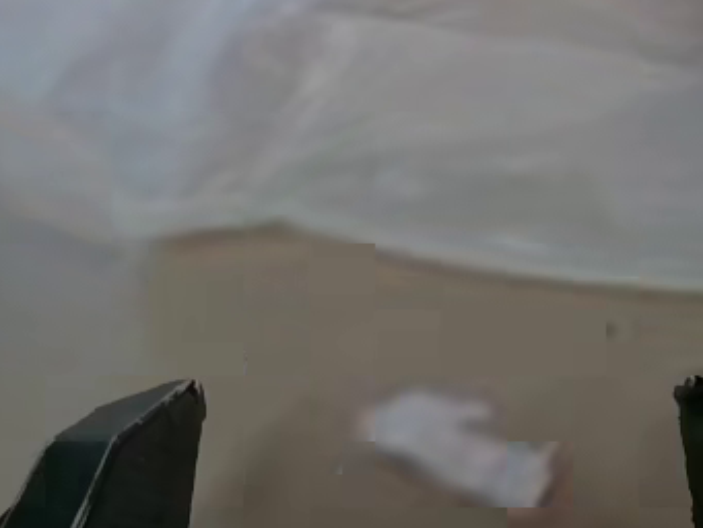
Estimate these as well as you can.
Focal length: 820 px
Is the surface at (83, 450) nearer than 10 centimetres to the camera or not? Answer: yep
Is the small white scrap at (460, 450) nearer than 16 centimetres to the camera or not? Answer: yep
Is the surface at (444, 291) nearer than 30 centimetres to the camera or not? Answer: yep
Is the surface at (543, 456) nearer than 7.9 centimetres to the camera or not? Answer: nope
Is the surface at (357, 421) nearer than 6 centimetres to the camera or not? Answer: nope
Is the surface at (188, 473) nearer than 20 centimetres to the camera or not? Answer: yep
